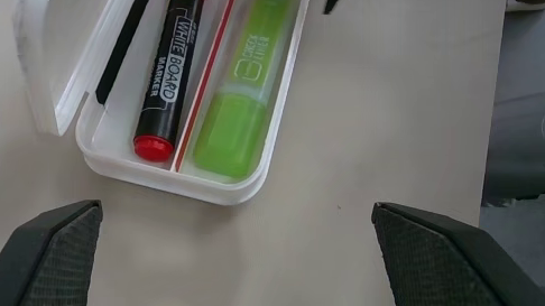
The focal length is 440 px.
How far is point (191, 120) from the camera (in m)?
0.207
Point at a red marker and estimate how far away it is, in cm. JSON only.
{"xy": [157, 130], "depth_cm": 18.4}
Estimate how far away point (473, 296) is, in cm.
6.7
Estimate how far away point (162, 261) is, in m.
0.185
